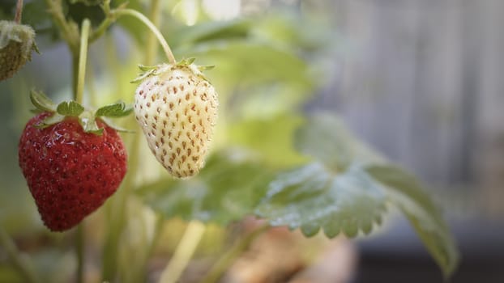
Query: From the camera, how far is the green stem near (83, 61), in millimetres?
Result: Roughly 216 millimetres.
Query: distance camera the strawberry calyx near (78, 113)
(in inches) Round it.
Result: Roughly 9 inches.
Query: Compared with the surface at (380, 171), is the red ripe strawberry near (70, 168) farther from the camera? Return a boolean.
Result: False
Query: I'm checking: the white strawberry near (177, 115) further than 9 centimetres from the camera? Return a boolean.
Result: True
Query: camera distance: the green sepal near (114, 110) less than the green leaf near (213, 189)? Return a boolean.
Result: True
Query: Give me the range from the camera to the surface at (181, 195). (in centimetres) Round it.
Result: Roughly 32 centimetres.
